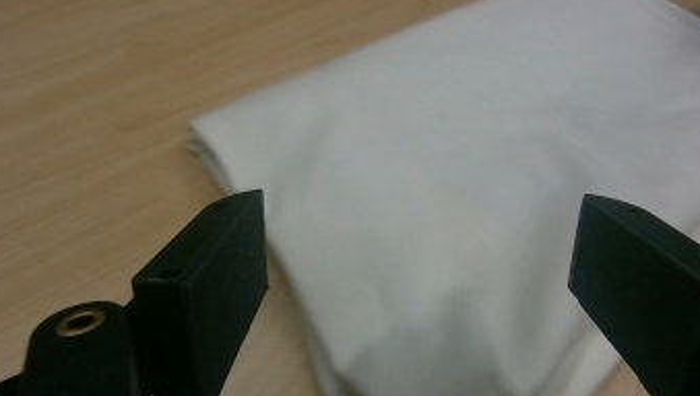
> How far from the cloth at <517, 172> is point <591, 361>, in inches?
3.3 inches
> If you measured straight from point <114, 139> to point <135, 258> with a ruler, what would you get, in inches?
2.7 inches
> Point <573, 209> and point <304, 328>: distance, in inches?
4.9 inches
